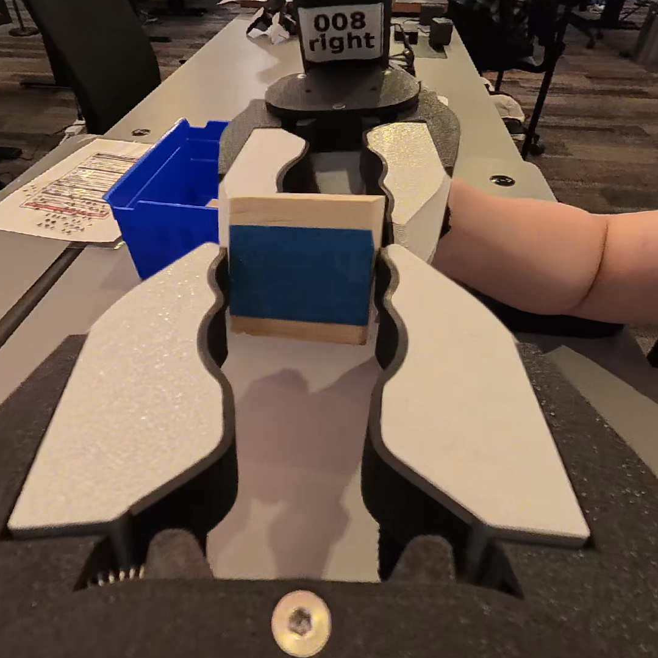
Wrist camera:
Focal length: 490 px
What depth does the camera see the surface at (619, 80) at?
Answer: 131.9 inches
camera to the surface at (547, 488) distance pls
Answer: 2.8 inches
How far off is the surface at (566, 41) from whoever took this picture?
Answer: 160.2 inches
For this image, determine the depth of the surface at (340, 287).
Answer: 5.0 inches
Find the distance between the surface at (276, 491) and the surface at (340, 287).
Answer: 10.1 inches
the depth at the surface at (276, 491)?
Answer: 13.8 inches
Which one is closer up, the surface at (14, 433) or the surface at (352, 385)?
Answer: the surface at (14, 433)
